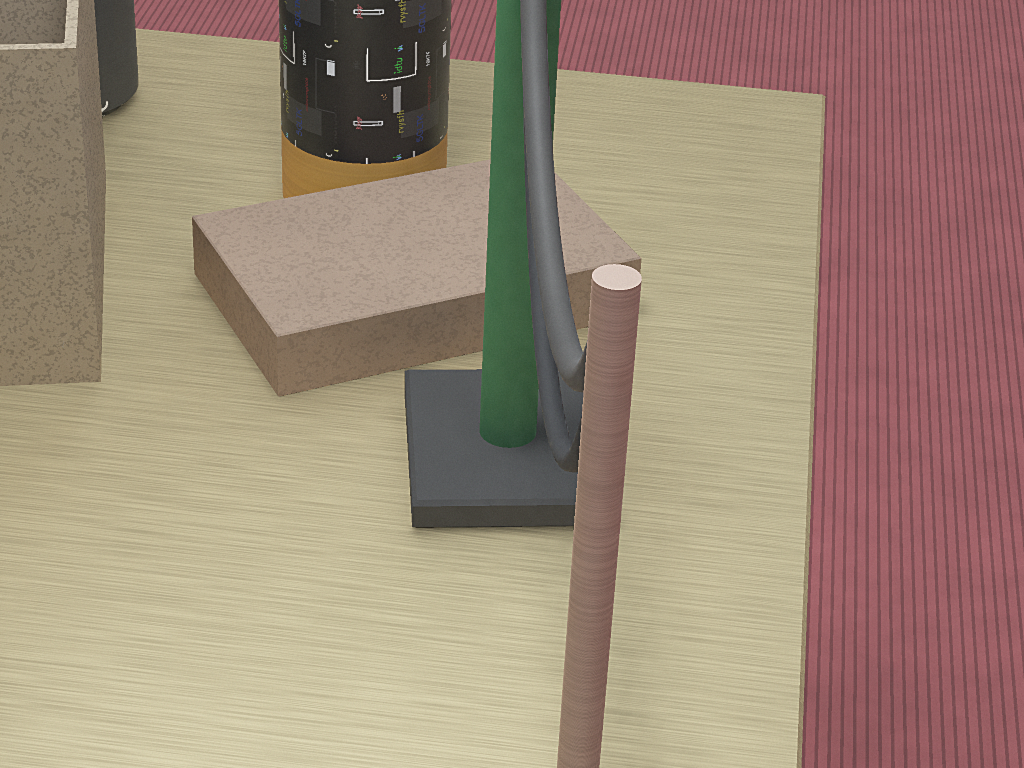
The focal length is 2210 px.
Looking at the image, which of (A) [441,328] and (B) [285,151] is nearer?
(A) [441,328]

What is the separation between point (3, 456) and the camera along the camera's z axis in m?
0.977

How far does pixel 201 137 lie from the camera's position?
1234 millimetres

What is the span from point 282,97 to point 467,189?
0.361 feet

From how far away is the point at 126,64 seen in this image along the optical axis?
1.244 metres

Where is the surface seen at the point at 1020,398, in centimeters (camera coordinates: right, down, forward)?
(56.2, 1.6, 244.4)

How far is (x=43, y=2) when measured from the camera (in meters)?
1.128

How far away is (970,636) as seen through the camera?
210.0cm

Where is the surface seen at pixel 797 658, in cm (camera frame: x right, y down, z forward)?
(11.4, 11.0, 88.6)

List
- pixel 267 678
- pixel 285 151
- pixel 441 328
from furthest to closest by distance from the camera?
pixel 285 151
pixel 441 328
pixel 267 678

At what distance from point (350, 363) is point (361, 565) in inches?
5.45

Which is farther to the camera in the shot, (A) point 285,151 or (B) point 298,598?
(A) point 285,151

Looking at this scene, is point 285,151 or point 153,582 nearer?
point 153,582

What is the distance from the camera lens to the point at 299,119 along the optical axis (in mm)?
1134

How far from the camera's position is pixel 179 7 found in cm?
320.4

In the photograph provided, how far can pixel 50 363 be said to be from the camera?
1.020m

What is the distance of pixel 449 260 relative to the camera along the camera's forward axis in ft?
3.500

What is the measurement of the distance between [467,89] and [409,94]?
0.183 metres

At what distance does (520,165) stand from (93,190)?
0.805 ft

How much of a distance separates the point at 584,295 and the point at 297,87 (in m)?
0.187

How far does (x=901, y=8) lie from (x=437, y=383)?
2442mm

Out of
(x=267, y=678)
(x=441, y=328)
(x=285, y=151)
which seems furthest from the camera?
(x=285, y=151)

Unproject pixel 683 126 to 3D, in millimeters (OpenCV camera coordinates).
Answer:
(99, -148, 1270)
